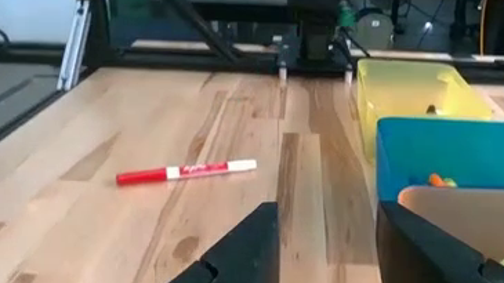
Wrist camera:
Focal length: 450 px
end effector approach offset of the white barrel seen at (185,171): 31cm.
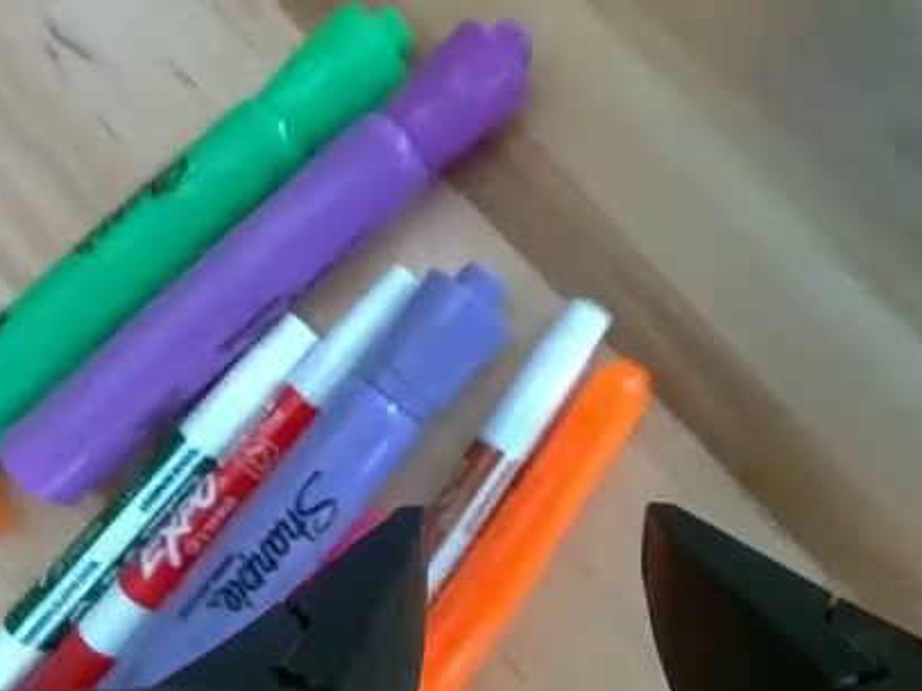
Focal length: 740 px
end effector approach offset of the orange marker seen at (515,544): 2cm.
